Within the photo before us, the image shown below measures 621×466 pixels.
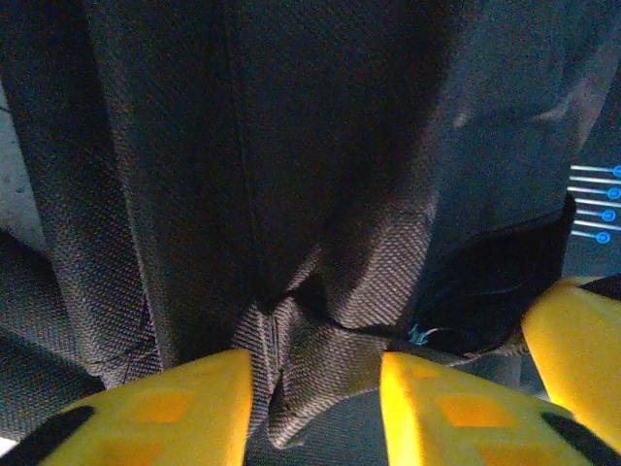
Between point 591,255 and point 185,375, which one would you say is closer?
point 185,375

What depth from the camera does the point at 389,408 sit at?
0.084 meters

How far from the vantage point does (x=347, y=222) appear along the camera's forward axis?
8.6cm

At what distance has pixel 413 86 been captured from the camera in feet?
0.248

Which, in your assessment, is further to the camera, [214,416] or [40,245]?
[40,245]

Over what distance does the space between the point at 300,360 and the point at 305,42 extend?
0.070 meters

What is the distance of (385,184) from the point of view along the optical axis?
0.080 meters

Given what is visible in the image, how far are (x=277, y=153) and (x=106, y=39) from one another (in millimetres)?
37

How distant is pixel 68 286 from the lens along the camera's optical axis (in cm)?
8.3

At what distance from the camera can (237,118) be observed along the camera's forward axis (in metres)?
0.077

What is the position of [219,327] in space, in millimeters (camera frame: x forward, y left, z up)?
(90, 22, -23)

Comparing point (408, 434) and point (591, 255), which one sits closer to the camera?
point (408, 434)

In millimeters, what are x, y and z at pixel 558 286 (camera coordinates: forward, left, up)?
(92, -61, -13)

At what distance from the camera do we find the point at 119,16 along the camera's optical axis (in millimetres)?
64

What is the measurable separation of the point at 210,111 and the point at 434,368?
2.78 inches

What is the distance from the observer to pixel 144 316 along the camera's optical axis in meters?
0.089
